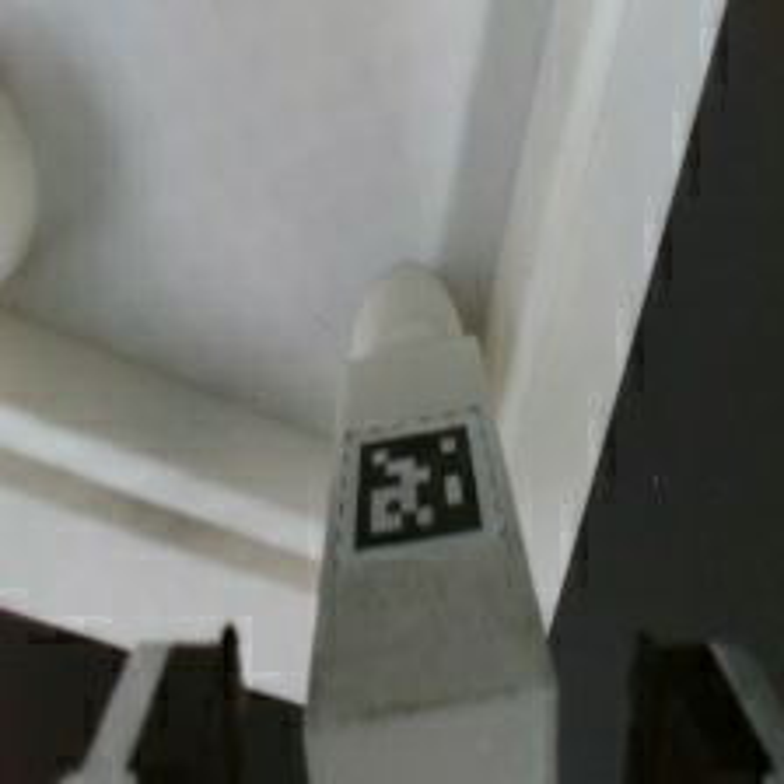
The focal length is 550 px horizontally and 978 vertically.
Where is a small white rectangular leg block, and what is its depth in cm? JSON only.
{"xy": [432, 656], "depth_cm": 7.0}
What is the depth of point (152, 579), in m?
0.135
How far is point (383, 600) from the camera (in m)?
0.077
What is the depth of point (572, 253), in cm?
12.4
